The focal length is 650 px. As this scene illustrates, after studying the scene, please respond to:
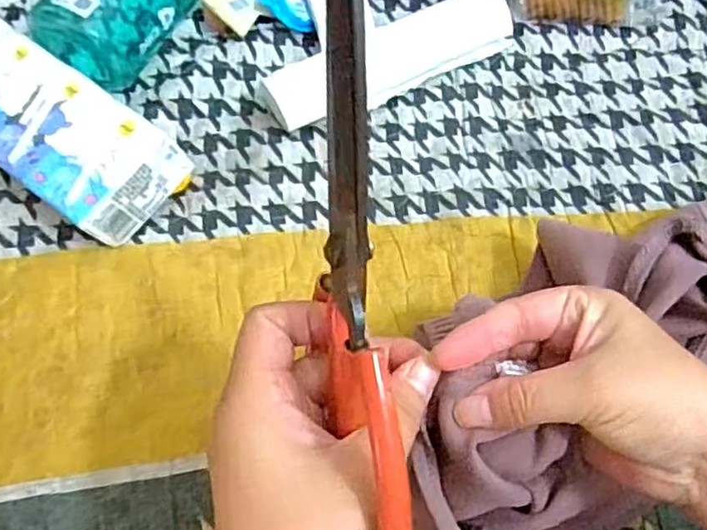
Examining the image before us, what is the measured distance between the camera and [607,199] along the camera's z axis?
0.423 metres

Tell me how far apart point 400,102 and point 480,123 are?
63 mm

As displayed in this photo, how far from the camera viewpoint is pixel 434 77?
0.494 metres

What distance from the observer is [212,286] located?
1.397 ft

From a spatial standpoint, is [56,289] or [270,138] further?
[270,138]

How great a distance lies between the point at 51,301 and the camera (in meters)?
0.429

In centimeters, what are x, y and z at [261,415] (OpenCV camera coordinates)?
(-2.8, 5.0, 22.8)

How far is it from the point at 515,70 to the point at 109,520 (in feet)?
1.313

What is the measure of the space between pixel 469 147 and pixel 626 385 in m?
0.274

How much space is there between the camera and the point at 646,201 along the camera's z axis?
1.356 ft

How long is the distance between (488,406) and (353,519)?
6.6 cm

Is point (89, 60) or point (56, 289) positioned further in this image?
point (89, 60)

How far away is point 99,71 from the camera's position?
504 millimetres

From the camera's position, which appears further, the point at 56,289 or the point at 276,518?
the point at 56,289

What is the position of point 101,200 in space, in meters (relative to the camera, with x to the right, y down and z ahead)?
(-0.140, -0.038, 0.413)

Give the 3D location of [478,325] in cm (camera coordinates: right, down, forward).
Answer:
(5.1, 2.4, 25.1)

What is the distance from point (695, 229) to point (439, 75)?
0.256 meters

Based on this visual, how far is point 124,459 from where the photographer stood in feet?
1.260

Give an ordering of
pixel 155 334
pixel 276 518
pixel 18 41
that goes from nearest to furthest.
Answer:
pixel 276 518 → pixel 155 334 → pixel 18 41

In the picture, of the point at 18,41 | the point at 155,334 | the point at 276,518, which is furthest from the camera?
the point at 18,41

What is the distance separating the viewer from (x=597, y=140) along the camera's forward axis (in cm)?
44.7

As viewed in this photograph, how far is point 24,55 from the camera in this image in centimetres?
46.9

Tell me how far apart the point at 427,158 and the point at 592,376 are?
0.265 m
